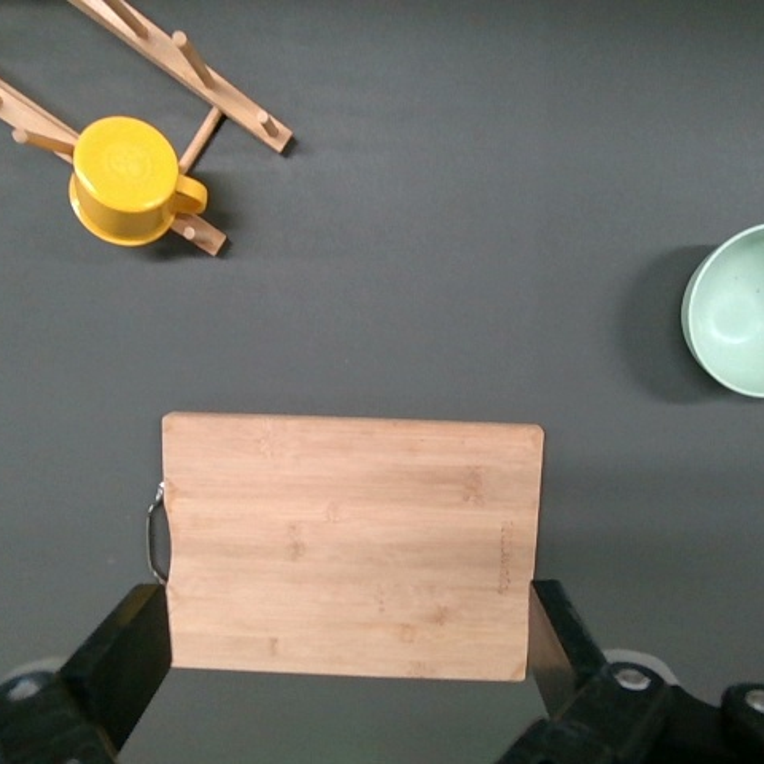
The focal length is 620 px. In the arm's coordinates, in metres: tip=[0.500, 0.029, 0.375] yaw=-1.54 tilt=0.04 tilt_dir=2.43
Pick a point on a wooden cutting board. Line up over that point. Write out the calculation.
Wooden cutting board: pixel (362, 548)
Spot straight below the gripper: (390, 409)
Error right in the image ≈ -0.027 m
Error up in the image ≈ -0.122 m
Image right, in the arm's axes = (cos(yaw), sin(yaw)) = (cos(-1.54), sin(-1.54)) = (0.031, -1.000)
Image up, in the arm's axes = (-sin(yaw), cos(yaw)) = (1.000, 0.031)
Move = error right · image right + error up · image up = -0.027 · (0.031, -1.000) + (-0.122) · (1.000, 0.031) = (-0.123, 0.023) m
Goal = tip + move = (0.500, 0.029) + (-0.123, 0.023) = (0.377, 0.052) m
Distance to move = √((-0.123)² + 0.023²) = 0.125 m
Lined up before moving (within 0.02 m)? 0.125 ≥ 0.02, so no
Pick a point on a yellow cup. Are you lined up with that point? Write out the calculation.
Yellow cup: pixel (128, 187)
Spot straight below the gripper: (390, 409)
Error right in the image ≈ -0.172 m
Error up in the image ≈ 0.171 m
Image right, in the arm's axes = (cos(yaw), sin(yaw)) = (cos(-1.54), sin(-1.54)) = (0.031, -1.000)
Image up, in the arm's axes = (-sin(yaw), cos(yaw)) = (1.000, 0.031)
Move = error right · image right + error up · image up = -0.172 · (0.031, -1.000) + 0.171 · (1.000, 0.031) = (0.166, 0.177) m
Goal = tip + move = (0.500, 0.029) + (0.166, 0.177) = (0.666, 0.206) m
Distance to move = √(0.166² + 0.177²) = 0.243 m
Lined up (within 0.02 m)? 0.243 ≥ 0.02, so no
